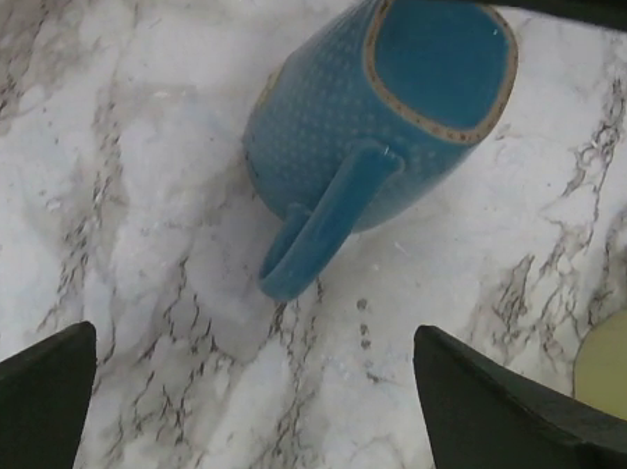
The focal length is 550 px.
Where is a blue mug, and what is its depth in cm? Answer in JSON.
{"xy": [383, 102], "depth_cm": 16.0}
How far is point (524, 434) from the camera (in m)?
0.084
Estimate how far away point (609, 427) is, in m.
0.079
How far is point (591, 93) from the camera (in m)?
0.310
